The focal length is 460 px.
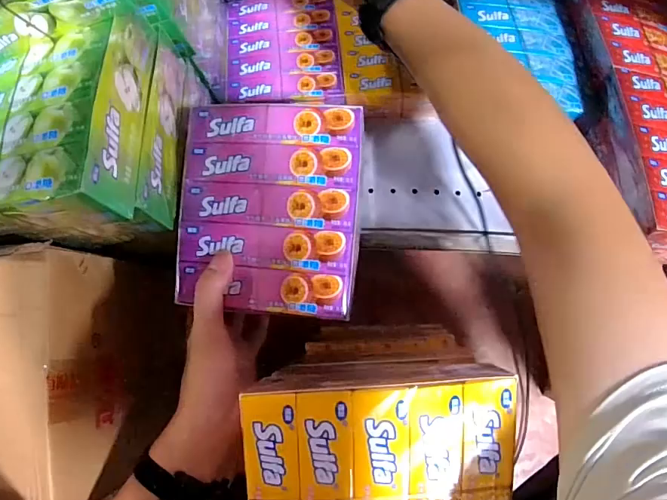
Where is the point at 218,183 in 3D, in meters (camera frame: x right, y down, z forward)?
(-0.082, -0.050, 0.329)

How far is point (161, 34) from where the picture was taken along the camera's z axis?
31.1 centimetres

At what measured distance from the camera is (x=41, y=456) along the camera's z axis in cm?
27.7

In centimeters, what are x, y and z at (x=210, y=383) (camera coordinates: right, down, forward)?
(-8.8, 9.7, 31.6)

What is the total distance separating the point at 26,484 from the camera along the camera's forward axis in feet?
0.914

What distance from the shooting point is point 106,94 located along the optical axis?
0.786ft

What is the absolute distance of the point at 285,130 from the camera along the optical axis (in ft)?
1.067

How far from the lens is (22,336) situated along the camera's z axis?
29.4 centimetres

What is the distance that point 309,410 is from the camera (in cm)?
23.2

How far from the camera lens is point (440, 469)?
22.3cm

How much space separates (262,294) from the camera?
323 millimetres
